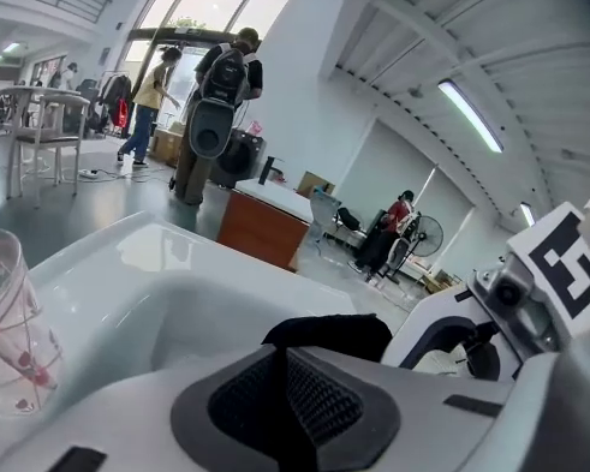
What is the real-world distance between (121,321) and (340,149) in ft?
11.314

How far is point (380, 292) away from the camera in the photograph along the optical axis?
2.503 metres

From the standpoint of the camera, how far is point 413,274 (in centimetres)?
361.6

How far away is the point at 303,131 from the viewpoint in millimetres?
2866

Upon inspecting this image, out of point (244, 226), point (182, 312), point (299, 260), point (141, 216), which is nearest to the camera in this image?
point (182, 312)

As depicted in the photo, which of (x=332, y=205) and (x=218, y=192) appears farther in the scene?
(x=332, y=205)

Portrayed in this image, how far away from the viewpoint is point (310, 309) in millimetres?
250

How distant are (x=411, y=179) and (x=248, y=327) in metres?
3.981

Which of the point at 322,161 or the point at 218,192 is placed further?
the point at 322,161

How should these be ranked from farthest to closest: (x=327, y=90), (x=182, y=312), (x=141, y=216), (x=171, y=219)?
(x=327, y=90), (x=171, y=219), (x=141, y=216), (x=182, y=312)

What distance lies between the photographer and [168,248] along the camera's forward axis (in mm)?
220

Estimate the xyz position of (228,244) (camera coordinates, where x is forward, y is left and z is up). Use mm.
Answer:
(881, 335, -40)

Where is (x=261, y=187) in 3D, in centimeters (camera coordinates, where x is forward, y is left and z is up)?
(98.0, 18.2, 26.8)

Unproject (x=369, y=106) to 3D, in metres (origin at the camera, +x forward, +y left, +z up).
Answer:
(2.760, -1.317, 2.269)

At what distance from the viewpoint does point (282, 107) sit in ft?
8.839

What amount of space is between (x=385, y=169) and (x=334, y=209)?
4.264 feet

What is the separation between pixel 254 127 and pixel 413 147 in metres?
2.887

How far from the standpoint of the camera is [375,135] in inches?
116.19

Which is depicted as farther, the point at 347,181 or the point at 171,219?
the point at 347,181

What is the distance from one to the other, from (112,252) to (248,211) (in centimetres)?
67.8

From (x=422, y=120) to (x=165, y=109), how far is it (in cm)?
495.9

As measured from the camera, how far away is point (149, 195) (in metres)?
1.389

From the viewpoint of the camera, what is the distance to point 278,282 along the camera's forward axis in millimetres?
270
